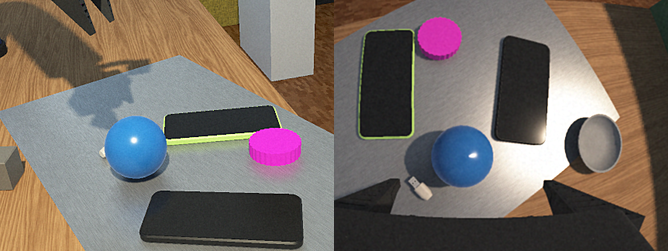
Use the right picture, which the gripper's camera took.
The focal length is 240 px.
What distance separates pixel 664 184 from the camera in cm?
39.0

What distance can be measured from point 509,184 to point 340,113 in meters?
0.23

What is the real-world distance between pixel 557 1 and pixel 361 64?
31.7cm

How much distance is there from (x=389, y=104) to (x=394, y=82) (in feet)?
0.09

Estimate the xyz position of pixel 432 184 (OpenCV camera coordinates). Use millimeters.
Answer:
(-80, 70, 275)

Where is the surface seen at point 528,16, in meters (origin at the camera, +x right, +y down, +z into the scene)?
(0.044, -0.163, 0.342)

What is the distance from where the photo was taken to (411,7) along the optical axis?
292 mm

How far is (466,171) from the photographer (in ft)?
0.74

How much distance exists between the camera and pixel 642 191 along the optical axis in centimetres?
37.0

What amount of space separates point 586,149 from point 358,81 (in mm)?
321

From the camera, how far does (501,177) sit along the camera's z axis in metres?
0.30

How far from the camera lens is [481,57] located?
0.31 m

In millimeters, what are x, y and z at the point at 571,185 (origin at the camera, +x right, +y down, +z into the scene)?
(101, 85, 328)

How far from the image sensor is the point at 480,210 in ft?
0.94

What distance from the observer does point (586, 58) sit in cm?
36.3

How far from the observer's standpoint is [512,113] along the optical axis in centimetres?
30.5
